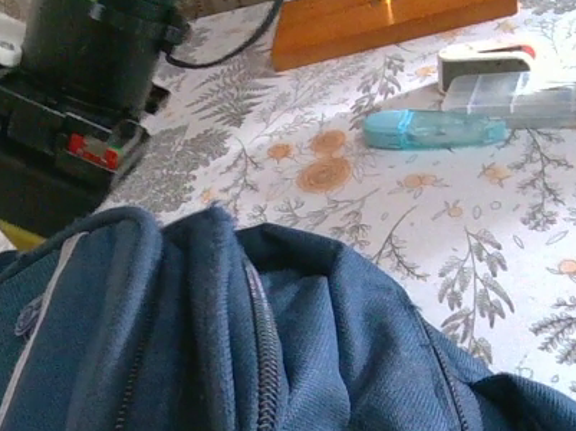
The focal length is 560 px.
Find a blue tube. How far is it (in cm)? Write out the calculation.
Pixel: (434, 130)
Opposite edges: (364, 130), (509, 130)
Apparent size = 509 - 364 = 145 px
Actual size ≈ 9.4 cm
Depth = focal length × actual size / apparent size = 560 × 9.4 / 145 = 36.3 cm
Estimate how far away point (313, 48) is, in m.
0.51
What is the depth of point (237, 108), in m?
0.51
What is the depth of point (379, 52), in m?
0.49
